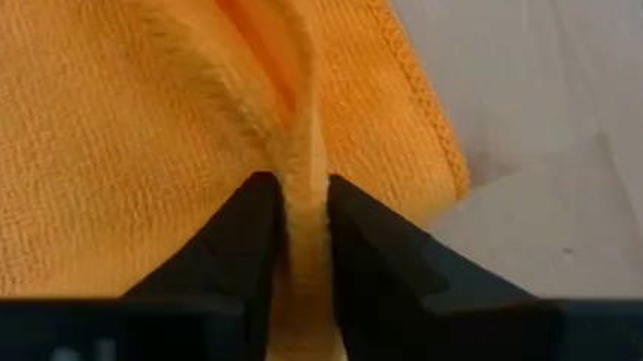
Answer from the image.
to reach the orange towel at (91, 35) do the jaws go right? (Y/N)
N
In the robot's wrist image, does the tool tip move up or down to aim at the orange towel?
up
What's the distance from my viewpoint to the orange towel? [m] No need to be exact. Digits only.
0.12
